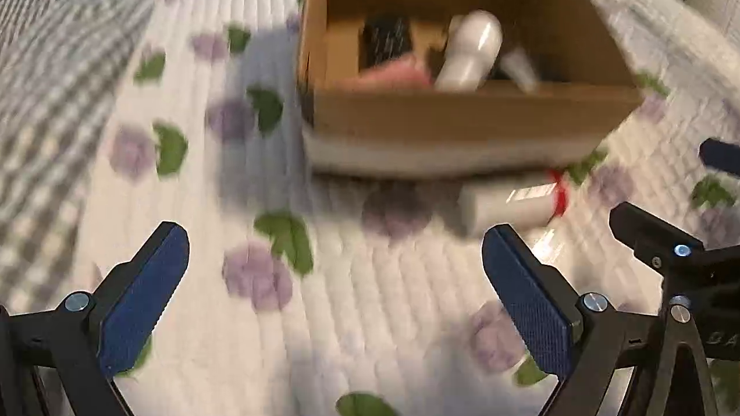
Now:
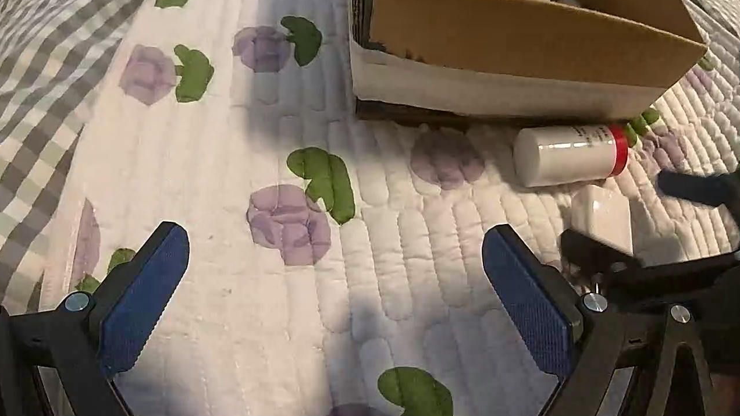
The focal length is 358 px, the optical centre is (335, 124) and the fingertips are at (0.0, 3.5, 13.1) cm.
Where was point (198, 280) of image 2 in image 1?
[183, 326]
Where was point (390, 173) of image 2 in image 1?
[344, 229]
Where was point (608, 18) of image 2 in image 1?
[537, 96]
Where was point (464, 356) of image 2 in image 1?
[410, 384]
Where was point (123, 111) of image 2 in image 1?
[114, 185]
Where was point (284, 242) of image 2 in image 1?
[254, 292]
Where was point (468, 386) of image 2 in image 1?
[415, 408]
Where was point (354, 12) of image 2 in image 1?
[301, 102]
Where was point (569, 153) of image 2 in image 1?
[506, 206]
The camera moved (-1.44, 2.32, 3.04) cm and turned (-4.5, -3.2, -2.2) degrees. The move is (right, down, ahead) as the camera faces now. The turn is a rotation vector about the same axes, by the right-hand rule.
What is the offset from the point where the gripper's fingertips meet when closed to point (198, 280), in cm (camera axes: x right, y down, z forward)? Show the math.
In image 1: (183, 326)
Lens distortion: too large to triangulate
Depth by eye ≈ 12.3 cm
Right of the camera ≈ -5.4 cm
Down from the camera ≈ 6.1 cm
From the fingertips = (right, down, depth) - fingertips = (-5.4, 6.1, 12.3) - (0.0, 3.5, 13.1) = (-5.4, 2.6, -0.8) cm
Is that point where the fingertips would close? no
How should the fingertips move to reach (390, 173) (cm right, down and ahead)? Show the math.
In image 1: (344, 229)
Lens distortion: small
Corrected for the turn = (344, 229) rotated by (4.5, 3.2, 2.2) degrees = (360, 200)
Disparity in x = 360 - 390 = -30 px
Pixels from centre = 360 - 335 = 25 px
Depth = (focal length * move right - pixels from centre * move ahead) / disparity = (358 * (-1.44) - 25 * 3.04) / (-30) = (-515.52 - 76) / (-30) = -591.52 / (-30) = 19.7 cm
Right of the camera = (x - centre x) * depth / focal length = (390 - 335) * 19.7 / 358 = 3.0 cm
Down from the camera = (y - centre y) * depth / focal length = (173 - 124) * 19.7 / 358 = 2.7 cm
From the fingertips = (right, down, depth) - fingertips = (3.0, 2.7, 19.7) - (0.0, 3.5, 13.1) = (3.0, -0.8, 6.6) cm
Is that point where the fingertips would close? no
